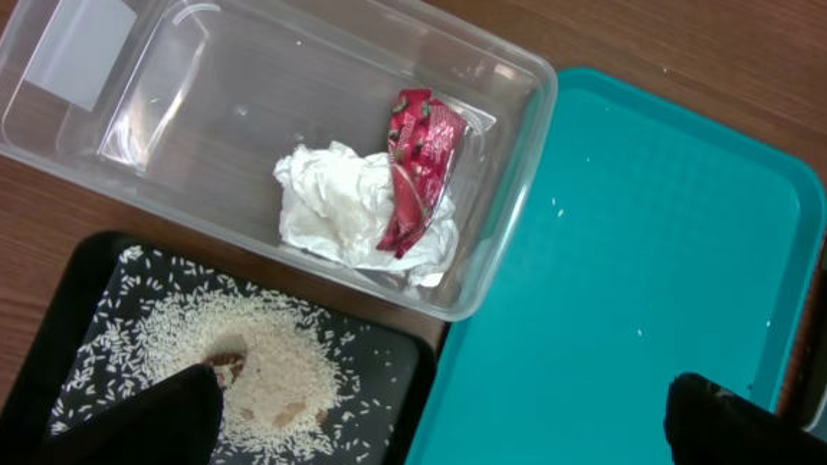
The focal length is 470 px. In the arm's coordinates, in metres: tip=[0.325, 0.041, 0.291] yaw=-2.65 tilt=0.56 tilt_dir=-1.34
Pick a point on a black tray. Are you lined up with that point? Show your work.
Black tray: pixel (384, 351)
Spot straight below the gripper: (390, 302)
Gap right in the image ≈ -0.001 m
Gap up in the image ≈ -0.045 m
Image right, in the arm's axes = (cos(yaw), sin(yaw)) = (cos(-2.65), sin(-2.65)) = (-0.882, -0.472)
Image up, in the arm's axes = (-sin(yaw), cos(yaw)) = (0.472, -0.882)
Move = gap right * image right + gap up * image up = -0.001 * (-0.882, -0.472) + (-0.045) * (0.472, -0.882) = (-0.020, 0.040) m
Goal = tip + move = (0.325, 0.041) + (-0.020, 0.040) = (0.305, 0.081) m
Length of the move = sqrt((-0.020)^2 + 0.040^2) = 0.045 m
Lined up (within 0.02 m)? 0.045 >= 0.02, so no
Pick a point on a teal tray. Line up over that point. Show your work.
Teal tray: pixel (650, 287)
Spot straight below the gripper: (390, 302)
Gap right in the image ≈ 0.235 m
Gap up in the image ≈ 0.008 m
Image right, in the arm's axes = (cos(yaw), sin(yaw)) = (cos(-2.65), sin(-2.65)) = (-0.882, -0.472)
Image up, in the arm's axes = (-sin(yaw), cos(yaw)) = (0.472, -0.882)
Move = gap right * image right + gap up * image up = 0.235 * (-0.882, -0.472) + 0.008 * (0.472, -0.882) = (-0.203, -0.118) m
Goal = tip + move = (0.325, 0.041) + (-0.203, -0.118) = (0.122, -0.077) m
Length of the move = sqrt((-0.203)^2 + (-0.118)^2) = 0.235 m
Lined up already (within 0.02 m)? 0.235 >= 0.02, so no
